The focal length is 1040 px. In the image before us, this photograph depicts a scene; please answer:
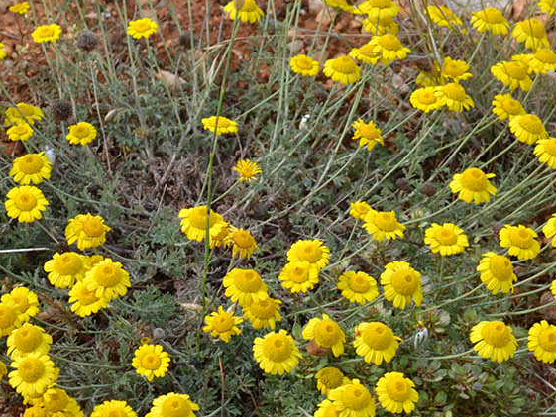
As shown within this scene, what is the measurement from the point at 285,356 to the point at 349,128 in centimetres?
128

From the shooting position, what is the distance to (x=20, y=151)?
3685mm

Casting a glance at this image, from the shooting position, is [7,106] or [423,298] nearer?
[423,298]

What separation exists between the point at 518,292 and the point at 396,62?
1.08 m

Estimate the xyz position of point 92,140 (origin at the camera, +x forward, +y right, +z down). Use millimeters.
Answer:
(3420, -607, -223)

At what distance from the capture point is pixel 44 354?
2.69 metres

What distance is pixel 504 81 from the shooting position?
3.33 m

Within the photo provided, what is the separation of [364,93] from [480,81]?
1.41ft

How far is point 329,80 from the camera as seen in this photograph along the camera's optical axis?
4.10 m

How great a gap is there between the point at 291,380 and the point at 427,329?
419 millimetres

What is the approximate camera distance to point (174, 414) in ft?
8.68

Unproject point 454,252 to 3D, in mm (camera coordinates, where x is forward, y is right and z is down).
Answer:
(2949, 499, 124)

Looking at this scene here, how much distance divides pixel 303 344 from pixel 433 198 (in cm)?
76

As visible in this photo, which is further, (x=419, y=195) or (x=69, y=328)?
(x=419, y=195)

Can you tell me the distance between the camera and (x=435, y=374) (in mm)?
2927

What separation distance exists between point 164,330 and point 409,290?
2.42ft

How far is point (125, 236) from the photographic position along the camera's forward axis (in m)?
3.34

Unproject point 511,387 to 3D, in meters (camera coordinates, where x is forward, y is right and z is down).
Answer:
(3.03, 0.68, 0.52)

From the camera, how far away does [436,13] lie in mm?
3857

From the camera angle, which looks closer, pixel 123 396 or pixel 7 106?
pixel 123 396

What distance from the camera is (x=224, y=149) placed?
3.69 meters
